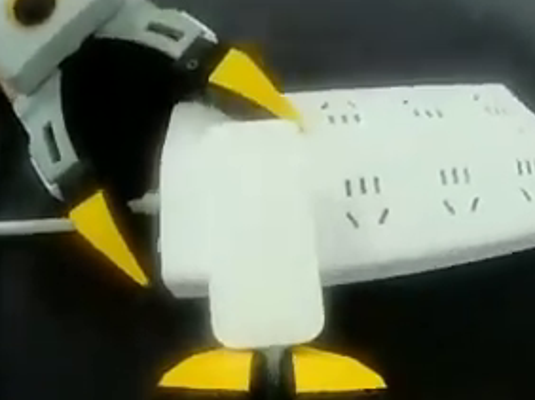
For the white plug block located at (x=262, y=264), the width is 1.2 inches.
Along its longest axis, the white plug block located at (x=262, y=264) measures 2.5 inches.
